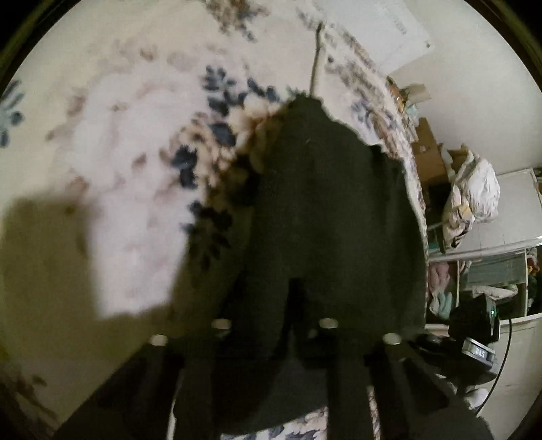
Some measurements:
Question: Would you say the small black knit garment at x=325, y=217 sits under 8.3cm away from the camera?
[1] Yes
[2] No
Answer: [2] No

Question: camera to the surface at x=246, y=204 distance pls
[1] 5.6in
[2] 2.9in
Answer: [1] 5.6in

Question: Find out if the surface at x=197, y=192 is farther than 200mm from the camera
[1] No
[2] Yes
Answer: [1] No

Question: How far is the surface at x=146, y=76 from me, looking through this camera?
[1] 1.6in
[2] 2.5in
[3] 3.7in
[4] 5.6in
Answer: [3] 3.7in

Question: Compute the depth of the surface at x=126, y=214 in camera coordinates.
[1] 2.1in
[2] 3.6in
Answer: [2] 3.6in

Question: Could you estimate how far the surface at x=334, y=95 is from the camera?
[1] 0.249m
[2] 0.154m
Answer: [1] 0.249m

